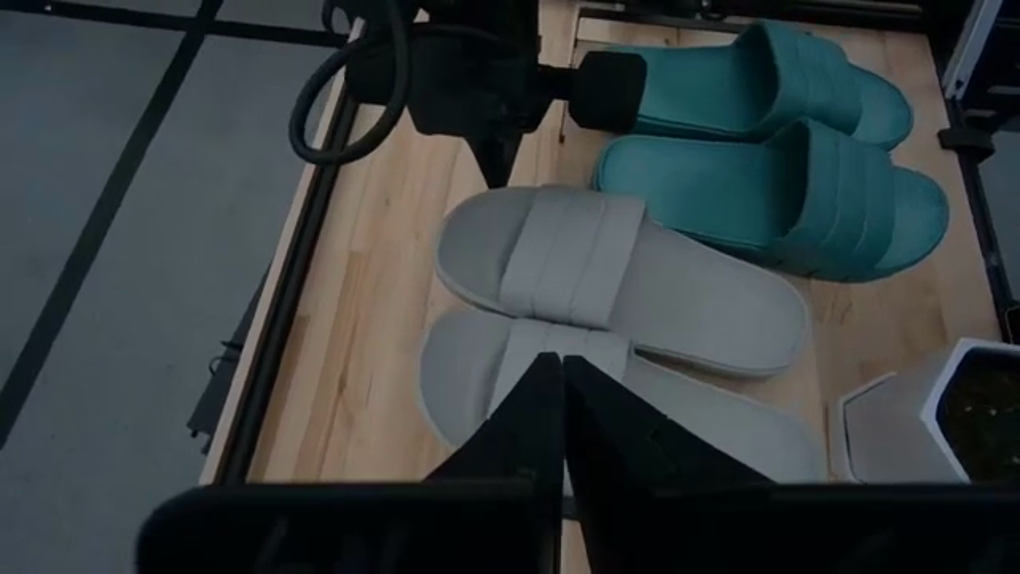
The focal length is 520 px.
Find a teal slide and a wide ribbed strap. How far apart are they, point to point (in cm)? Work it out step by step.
Teal slide: pixel (802, 201), depth ≈ 35.4 cm
Wide ribbed strap: pixel (564, 273), depth ≈ 32.1 cm
Offset in the image plane ≈ 17.5 cm
Depth offset = 35.4 - 32.1 = 3.3 cm
Total distance = √(offset in the image plane² + depth offset²) = √(17.5² + 3.3²) = 17.8 cm
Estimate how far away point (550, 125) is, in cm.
62.2
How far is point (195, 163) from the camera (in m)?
1.608
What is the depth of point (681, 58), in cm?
43.3
